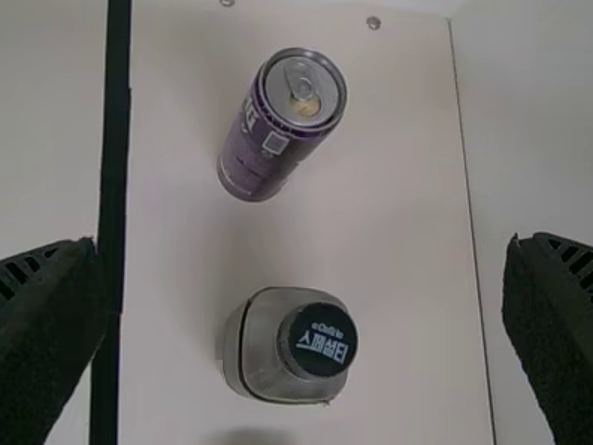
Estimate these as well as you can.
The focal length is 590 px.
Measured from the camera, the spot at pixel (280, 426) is 44.7 cm away.
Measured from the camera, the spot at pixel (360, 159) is 52.2 cm away.
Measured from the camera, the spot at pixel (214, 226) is 47.0 cm away.
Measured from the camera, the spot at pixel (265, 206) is 48.6 cm away.
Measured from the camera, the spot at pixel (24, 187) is 43.9 cm away.
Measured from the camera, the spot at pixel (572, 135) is 42.3 cm away.
